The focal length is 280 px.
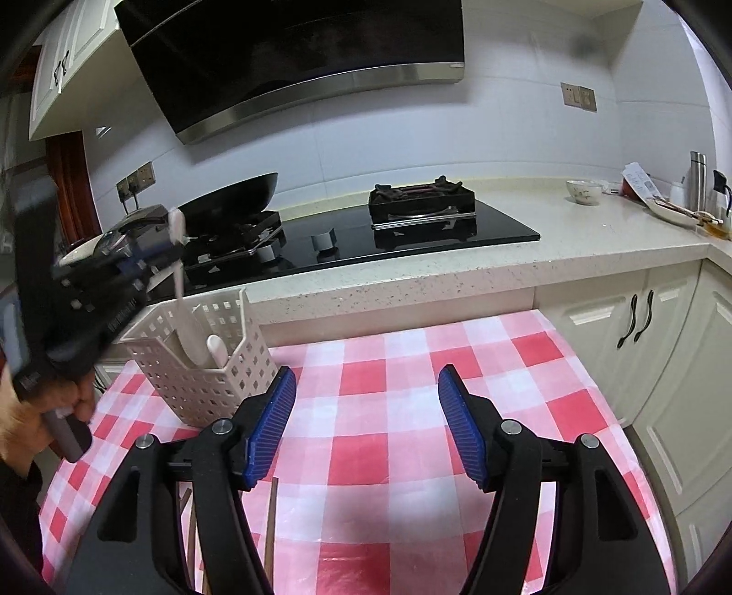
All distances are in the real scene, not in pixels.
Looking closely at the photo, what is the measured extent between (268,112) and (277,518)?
0.957 meters

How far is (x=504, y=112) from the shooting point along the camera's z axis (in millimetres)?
688

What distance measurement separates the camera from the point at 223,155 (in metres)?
0.781

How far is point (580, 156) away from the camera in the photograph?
720mm

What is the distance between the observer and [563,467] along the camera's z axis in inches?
2.45

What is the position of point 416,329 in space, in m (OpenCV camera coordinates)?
(0.069, 0.037, 0.396)

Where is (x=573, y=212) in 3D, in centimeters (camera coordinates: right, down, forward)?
(47.1, -20.6, 49.5)

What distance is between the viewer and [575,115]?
64.2 cm

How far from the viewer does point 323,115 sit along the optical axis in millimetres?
728

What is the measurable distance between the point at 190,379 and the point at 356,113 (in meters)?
0.832

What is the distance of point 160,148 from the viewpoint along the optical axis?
0.741m

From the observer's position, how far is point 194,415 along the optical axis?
27.3cm

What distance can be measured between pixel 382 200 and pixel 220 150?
0.671 meters

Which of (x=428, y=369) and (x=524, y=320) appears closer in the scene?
(x=428, y=369)

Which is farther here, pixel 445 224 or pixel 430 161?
pixel 430 161

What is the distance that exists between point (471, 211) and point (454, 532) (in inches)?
20.44

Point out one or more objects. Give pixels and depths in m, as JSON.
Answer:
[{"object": "black two-burner hob", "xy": [412, 229], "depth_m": 0.495}, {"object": "white perforated caddy", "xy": [201, 371], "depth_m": 0.221}, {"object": "speckled counter", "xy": [458, 270], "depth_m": 0.331}, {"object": "red-and-white checked tablecloth", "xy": [412, 375], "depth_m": 0.323}]

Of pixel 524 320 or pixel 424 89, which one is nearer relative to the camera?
pixel 524 320
